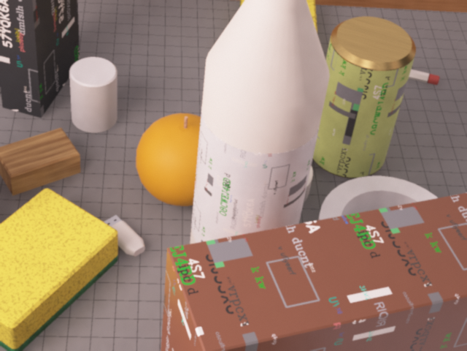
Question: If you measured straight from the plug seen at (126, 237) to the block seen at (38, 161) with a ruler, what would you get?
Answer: 3.8 in.

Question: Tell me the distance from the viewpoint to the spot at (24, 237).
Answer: 25.4 in.

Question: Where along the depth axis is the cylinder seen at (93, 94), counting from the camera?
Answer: 29.4 in.

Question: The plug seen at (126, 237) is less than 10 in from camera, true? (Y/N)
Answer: N.

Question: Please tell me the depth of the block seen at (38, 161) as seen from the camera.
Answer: 28.2 in.

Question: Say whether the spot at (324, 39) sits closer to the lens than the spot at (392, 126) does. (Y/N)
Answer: N.

